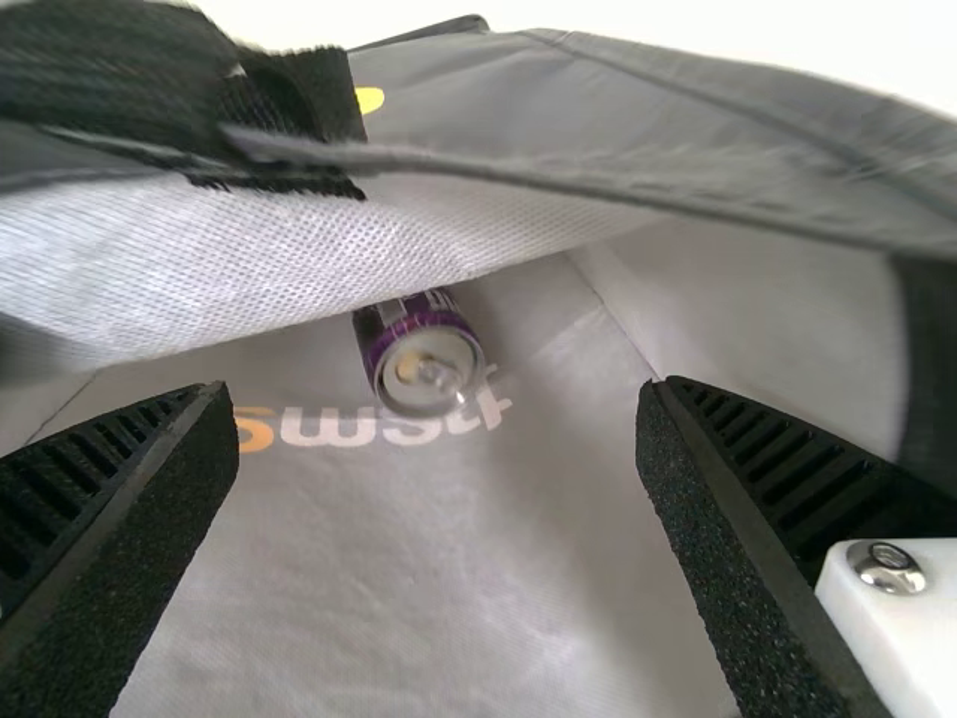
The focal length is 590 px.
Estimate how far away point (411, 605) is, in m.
0.20
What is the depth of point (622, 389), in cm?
23.7
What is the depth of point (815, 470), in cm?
8.3
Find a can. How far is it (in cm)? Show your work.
Pixel: (423, 359)
Edges: (367, 371), (478, 340)
Span in the image = sqrt((478 - 367)^2 + (371 - 340)^2) = 115 px
Physical span: about 5.6 cm
Distance = focal length * physical span / span in the image = 590 * 5.6 / 115 = 28.7 cm
